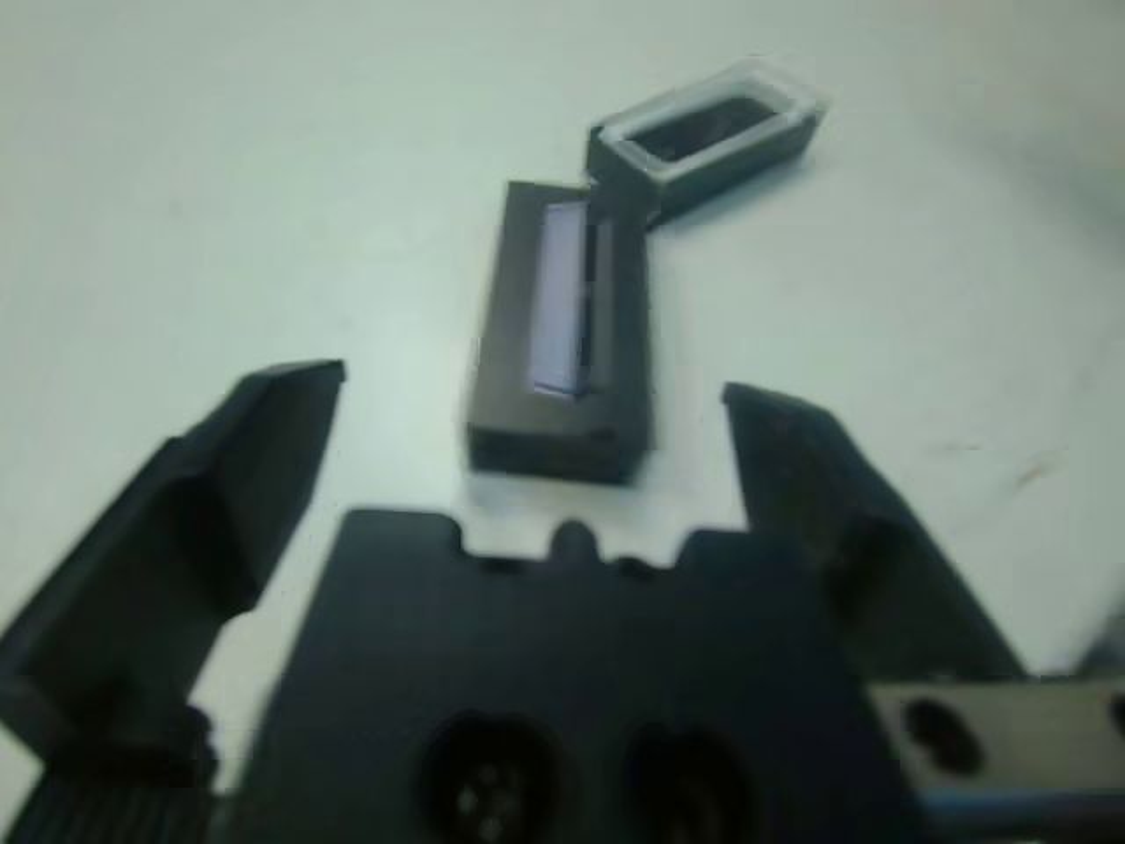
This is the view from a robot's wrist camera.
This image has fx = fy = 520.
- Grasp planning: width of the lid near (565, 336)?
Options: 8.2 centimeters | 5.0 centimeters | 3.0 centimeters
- 5.0 centimeters
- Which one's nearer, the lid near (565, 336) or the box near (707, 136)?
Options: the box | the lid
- the lid
